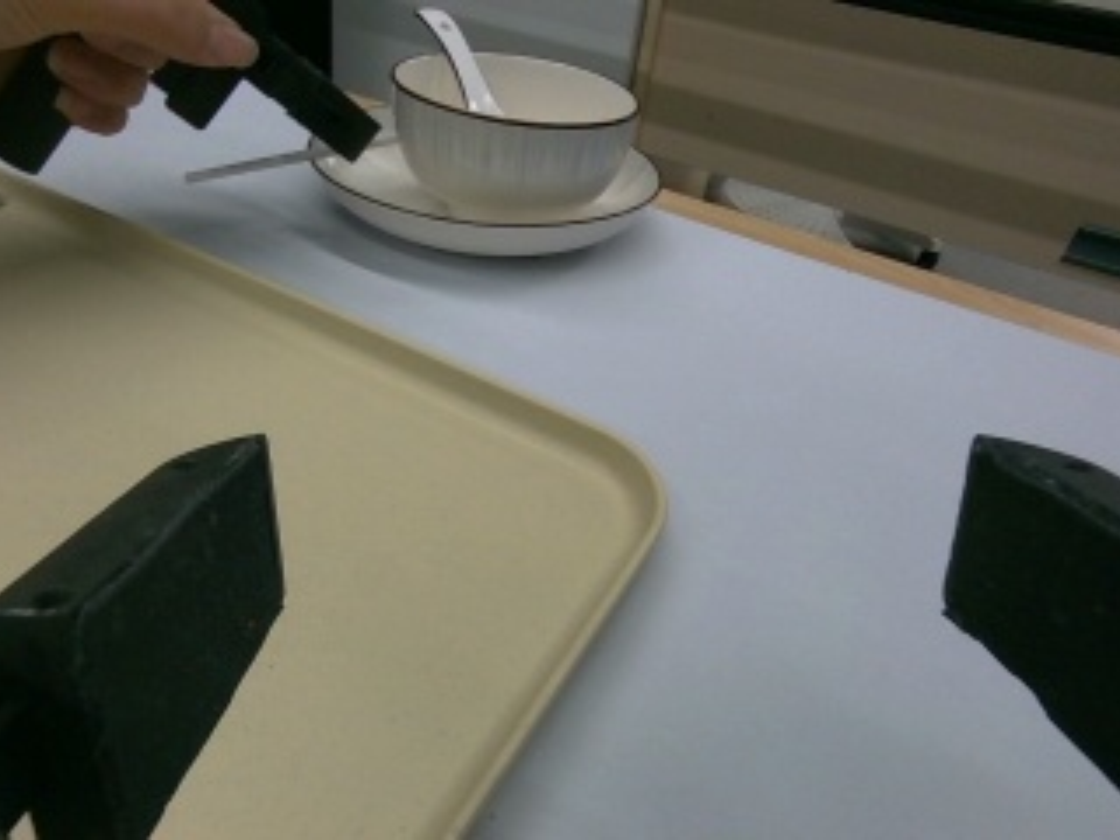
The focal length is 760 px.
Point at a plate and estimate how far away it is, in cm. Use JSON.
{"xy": [544, 232], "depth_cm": 32.9}
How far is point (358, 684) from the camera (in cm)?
17.6
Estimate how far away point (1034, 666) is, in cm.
8.6
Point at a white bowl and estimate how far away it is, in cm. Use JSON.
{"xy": [526, 162], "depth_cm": 31.8}
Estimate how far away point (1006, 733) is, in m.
0.19
